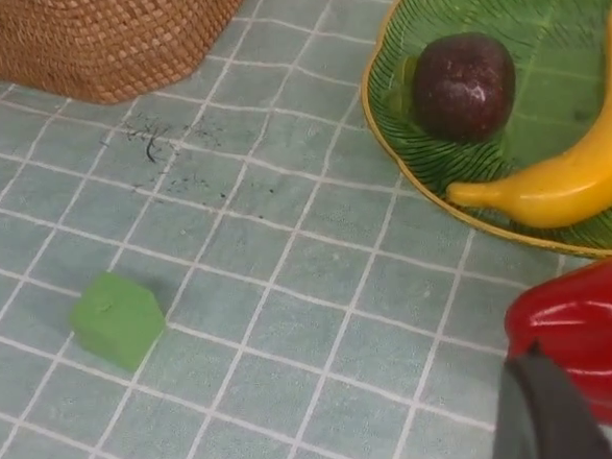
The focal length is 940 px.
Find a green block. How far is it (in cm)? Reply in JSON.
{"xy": [118, 316], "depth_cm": 49.8}
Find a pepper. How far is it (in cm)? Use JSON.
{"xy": [610, 314], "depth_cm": 41.4}
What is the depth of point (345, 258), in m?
0.54
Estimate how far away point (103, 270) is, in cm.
56.2
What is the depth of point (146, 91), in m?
0.64
